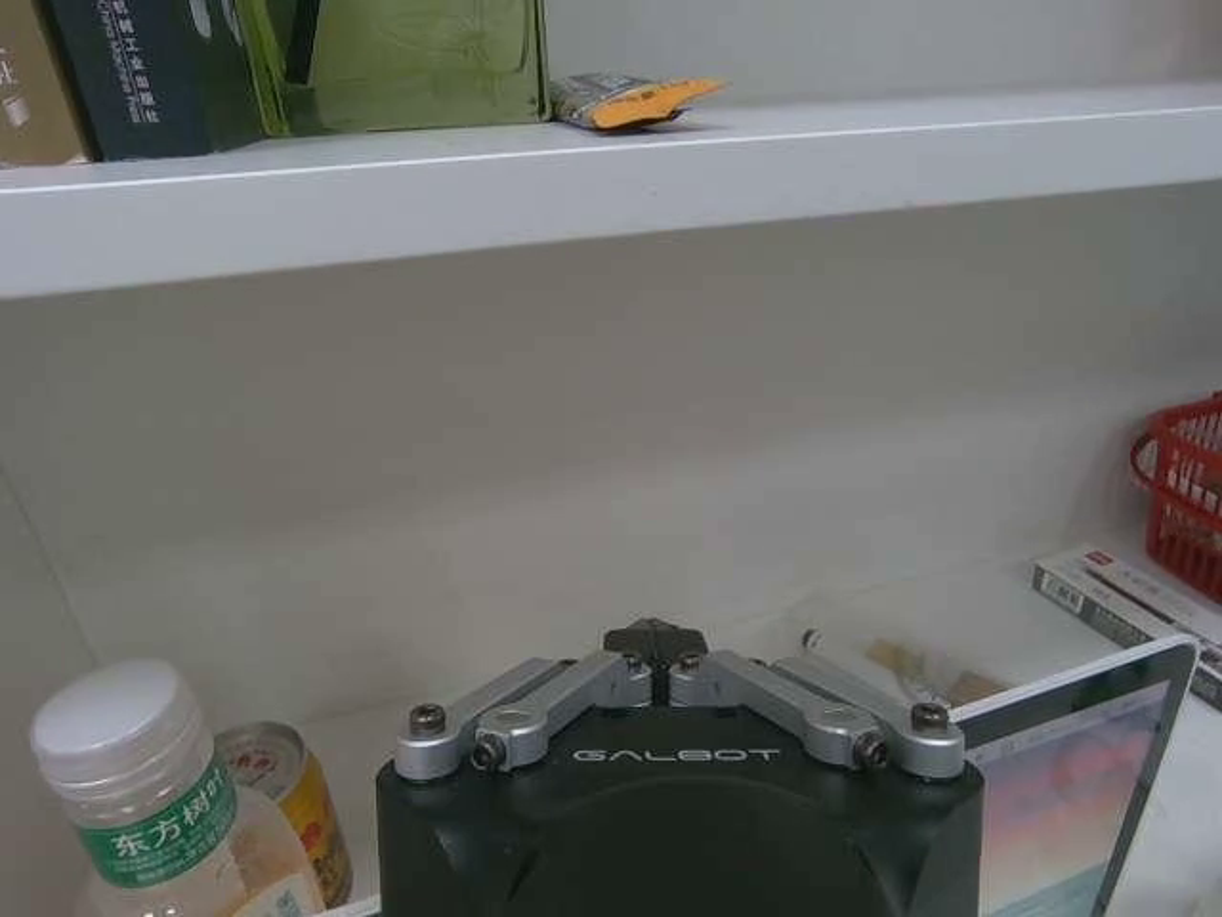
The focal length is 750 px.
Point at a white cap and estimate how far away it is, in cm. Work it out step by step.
Location: (125, 725)
Endpoints: (94, 674), (139, 788)
Size in pixels = √((139 − 94)² + (788 − 674)²) = 123 px
Actual size ≈ 3.8 cm
Distance = focal length × actual size ÷ size in pixels = 750 × 3.8 ÷ 123 = 23.2 cm
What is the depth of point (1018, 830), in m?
0.213
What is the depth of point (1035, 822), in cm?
21.5
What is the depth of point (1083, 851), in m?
0.232
